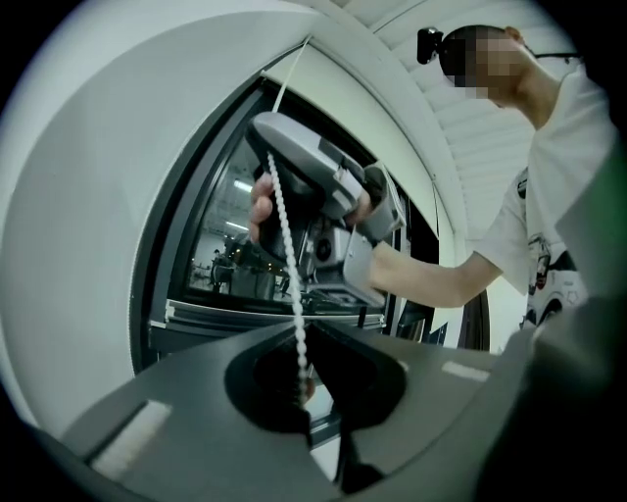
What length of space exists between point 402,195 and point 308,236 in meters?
0.80

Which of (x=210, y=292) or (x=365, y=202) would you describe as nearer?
(x=365, y=202)

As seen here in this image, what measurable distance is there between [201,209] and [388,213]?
336mm

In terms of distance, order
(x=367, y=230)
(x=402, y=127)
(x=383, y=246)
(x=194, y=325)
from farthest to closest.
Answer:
(x=402, y=127) → (x=194, y=325) → (x=383, y=246) → (x=367, y=230)

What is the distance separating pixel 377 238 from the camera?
0.396ft

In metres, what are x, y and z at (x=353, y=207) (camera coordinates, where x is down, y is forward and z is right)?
(-0.037, 0.122, 0.035)

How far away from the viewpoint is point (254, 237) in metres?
0.13

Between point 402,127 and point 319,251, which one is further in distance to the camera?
point 402,127

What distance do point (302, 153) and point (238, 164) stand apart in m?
0.32

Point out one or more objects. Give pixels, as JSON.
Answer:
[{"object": "bead chain", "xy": [286, 246]}]

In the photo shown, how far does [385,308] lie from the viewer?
58.3 cm

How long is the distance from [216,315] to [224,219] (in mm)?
204

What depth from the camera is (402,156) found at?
748mm

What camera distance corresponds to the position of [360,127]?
0.50 metres

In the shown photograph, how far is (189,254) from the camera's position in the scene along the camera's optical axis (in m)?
0.25

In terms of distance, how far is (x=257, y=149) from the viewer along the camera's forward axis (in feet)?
0.34

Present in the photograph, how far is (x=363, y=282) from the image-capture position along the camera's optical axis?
10.9cm

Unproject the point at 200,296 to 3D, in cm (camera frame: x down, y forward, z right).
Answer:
(9.6, 25.4, -22.9)
